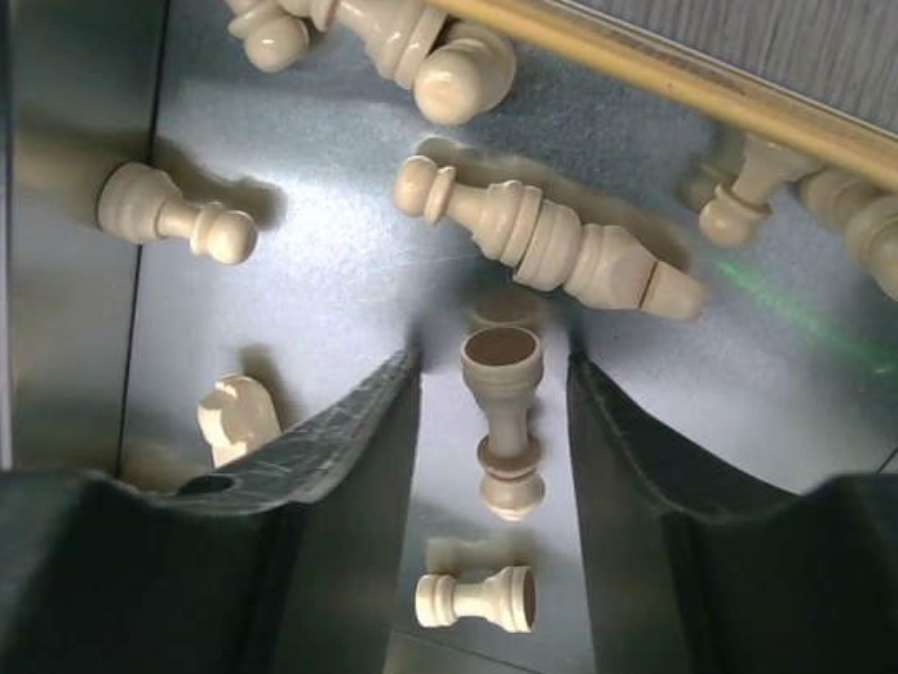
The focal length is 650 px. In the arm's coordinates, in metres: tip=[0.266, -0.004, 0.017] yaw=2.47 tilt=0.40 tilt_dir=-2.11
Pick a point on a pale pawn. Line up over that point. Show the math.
Pale pawn: pixel (144, 209)
Where the gripper would land: (490, 365)
Offset right in the image ≈ -0.067 m
Offset up in the image ≈ 0.040 m
Image right, in the arm's axes = (cos(yaw), sin(yaw)) = (cos(2.47), sin(2.47)) = (-0.783, 0.622)
Image up, in the arm's axes = (-sin(yaw), cos(yaw)) = (-0.622, -0.783)
Move = offset right × image right + offset up × image up = -0.067 × (-0.783, 0.622) + 0.040 × (-0.622, -0.783) = (0.028, -0.073) m
Target = tip + move = (0.266, -0.004) + (0.028, -0.073) = (0.294, -0.077) m
Length of the move = √(0.028² + (-0.073)²) = 0.078 m
Lined up to begin with (within 0.02 m)? 0.078 ≥ 0.02, so no
